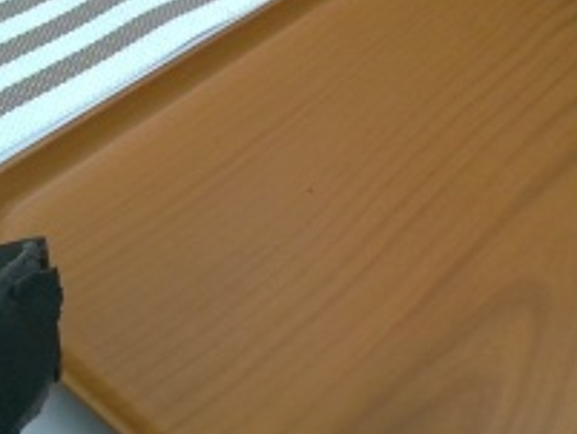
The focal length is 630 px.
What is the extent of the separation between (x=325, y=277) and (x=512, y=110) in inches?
4.49

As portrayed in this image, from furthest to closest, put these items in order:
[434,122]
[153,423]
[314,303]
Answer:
[434,122] → [314,303] → [153,423]

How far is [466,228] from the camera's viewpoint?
0.203 metres

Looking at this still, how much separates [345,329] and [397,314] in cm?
1.7

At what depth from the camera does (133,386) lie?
0.517 feet

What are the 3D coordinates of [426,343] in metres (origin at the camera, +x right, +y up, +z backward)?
(0.039, -0.036, -0.175)

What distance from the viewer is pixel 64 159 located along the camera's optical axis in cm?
19.8

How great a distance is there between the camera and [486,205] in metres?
0.211

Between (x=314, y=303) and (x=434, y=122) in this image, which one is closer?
(x=314, y=303)

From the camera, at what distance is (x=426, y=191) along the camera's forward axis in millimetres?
211

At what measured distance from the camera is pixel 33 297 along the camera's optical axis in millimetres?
81

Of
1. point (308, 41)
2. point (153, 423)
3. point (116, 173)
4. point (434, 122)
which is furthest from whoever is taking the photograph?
point (308, 41)

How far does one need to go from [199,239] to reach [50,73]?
97 millimetres

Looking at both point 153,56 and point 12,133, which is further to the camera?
point 153,56

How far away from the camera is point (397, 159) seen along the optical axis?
22.0 cm

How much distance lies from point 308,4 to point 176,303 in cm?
15.5

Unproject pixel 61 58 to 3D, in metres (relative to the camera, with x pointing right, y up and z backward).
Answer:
(-0.086, 0.060, -0.239)

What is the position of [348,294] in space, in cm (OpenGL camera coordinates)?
(1.8, -2.3, -18.2)

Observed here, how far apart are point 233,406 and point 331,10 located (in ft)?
0.598

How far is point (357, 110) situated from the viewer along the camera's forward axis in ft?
0.765

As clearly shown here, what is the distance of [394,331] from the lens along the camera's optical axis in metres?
0.176

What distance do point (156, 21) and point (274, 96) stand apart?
2.65 inches

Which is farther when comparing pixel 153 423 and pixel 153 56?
pixel 153 56
